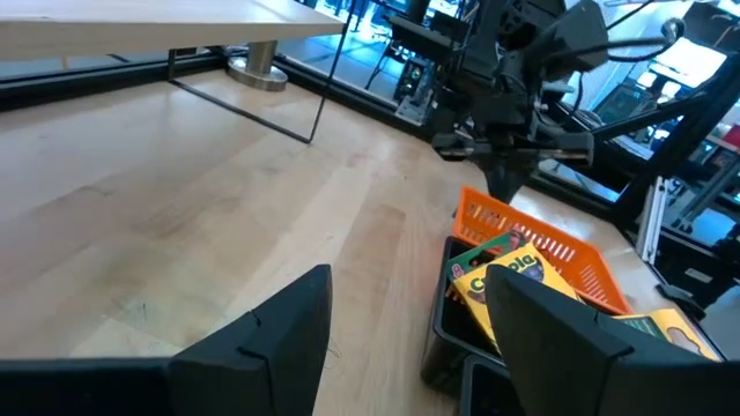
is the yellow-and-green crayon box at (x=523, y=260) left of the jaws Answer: no
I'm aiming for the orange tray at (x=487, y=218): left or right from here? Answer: Going by the photo, right.
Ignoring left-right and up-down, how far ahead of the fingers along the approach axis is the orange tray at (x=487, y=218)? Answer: Close to 26.3 centimeters.
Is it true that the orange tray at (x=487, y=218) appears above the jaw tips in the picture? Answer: Yes.
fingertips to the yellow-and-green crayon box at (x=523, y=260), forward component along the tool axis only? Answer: Around 14.4 centimeters to go.
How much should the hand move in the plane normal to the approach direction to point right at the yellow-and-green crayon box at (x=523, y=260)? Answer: It's 9.7 centimeters to the right and 6.9 centimeters down.
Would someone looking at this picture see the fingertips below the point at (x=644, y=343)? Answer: No.
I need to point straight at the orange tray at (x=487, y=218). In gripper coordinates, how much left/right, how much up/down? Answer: In the gripper frame, pointing the fingers straight at the orange tray at (x=487, y=218) calls for a shift of 10.6 centimeters to the right and 8.3 centimeters down.
